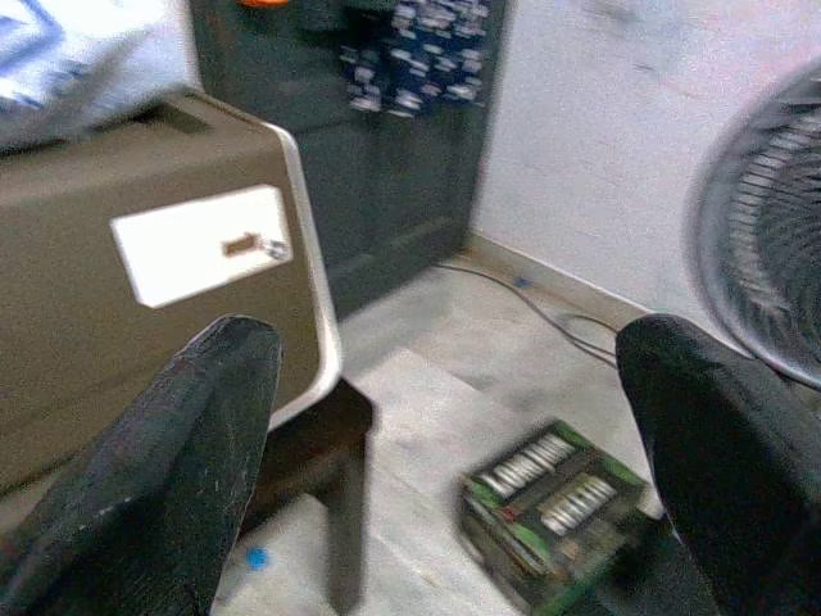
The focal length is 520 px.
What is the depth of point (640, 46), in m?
1.07
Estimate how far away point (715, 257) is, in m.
0.45
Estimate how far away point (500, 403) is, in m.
1.07
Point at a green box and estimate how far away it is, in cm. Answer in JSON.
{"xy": [547, 494], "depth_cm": 76.4}
